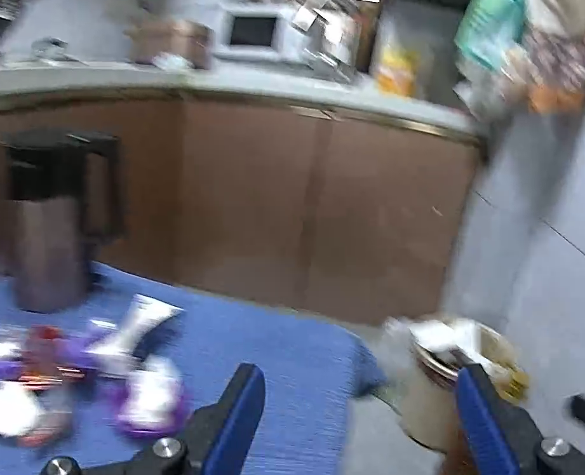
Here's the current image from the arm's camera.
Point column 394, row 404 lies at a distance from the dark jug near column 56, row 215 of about 0.955 m.
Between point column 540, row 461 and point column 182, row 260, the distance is 1.321 m.
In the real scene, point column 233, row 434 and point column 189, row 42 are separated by 1.535 m, point to point.
